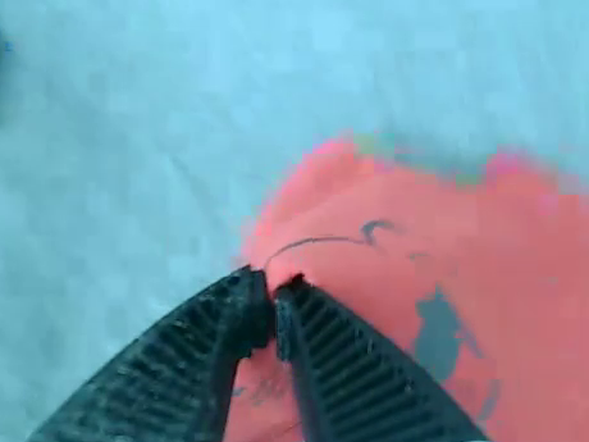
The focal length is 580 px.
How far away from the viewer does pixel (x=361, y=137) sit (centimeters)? 28.6 cm
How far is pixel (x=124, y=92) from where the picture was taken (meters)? 0.298 m
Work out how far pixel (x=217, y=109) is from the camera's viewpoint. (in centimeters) 29.4 cm
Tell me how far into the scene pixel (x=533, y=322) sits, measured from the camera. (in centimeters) 25.6 cm
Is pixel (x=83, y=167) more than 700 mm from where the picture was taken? no
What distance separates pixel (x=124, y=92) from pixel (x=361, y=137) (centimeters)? 12.3 cm
